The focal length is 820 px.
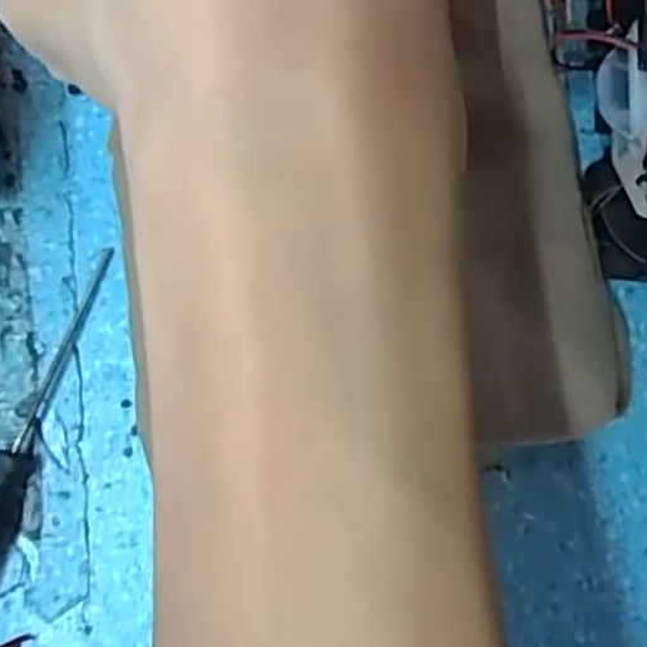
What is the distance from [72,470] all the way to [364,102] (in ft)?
0.57

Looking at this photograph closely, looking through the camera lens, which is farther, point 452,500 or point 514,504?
point 514,504

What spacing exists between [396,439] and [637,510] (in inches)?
6.63

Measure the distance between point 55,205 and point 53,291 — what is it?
1.06 inches

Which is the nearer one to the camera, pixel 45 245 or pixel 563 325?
pixel 563 325

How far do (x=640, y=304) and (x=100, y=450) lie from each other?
16.3 cm

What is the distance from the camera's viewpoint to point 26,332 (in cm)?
24.3

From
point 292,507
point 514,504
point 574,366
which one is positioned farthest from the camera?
point 514,504

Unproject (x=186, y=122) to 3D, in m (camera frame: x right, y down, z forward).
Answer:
(-0.017, -0.025, 0.102)

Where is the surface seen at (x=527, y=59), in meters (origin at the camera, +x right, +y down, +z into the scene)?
(0.056, -0.073, 0.224)

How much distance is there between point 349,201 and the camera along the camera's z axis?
94 millimetres

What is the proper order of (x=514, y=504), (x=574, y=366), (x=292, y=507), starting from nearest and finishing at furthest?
(x=292, y=507)
(x=574, y=366)
(x=514, y=504)

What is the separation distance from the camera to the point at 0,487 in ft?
0.74

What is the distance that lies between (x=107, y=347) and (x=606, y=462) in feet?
0.49

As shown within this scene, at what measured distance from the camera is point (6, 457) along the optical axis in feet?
0.75

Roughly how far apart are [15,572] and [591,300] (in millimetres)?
174

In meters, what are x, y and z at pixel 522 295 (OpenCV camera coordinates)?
(0.051, -0.007, 0.210)

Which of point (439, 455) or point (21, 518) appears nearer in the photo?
point (439, 455)

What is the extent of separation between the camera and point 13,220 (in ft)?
0.81

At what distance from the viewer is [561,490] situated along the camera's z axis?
0.24 meters

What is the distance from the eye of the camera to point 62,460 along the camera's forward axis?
0.778 ft

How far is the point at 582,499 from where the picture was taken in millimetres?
235

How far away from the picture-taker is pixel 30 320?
0.799 feet
